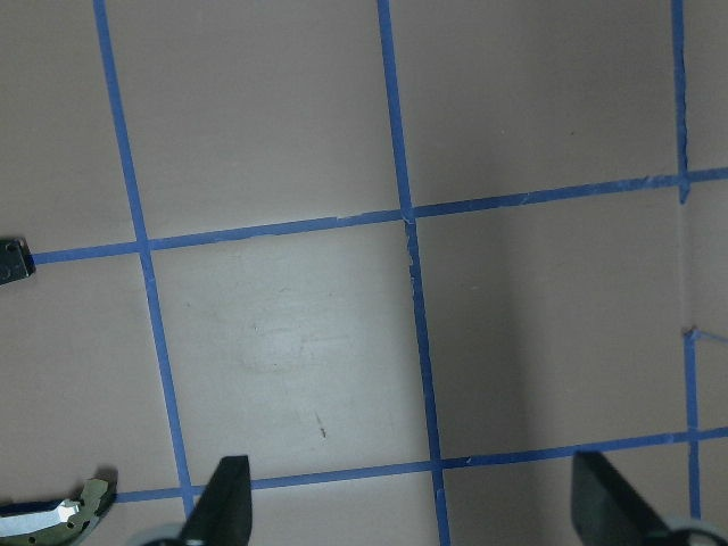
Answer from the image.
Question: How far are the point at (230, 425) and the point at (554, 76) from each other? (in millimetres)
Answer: about 429 millimetres

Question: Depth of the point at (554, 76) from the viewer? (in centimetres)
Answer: about 44.9 centimetres

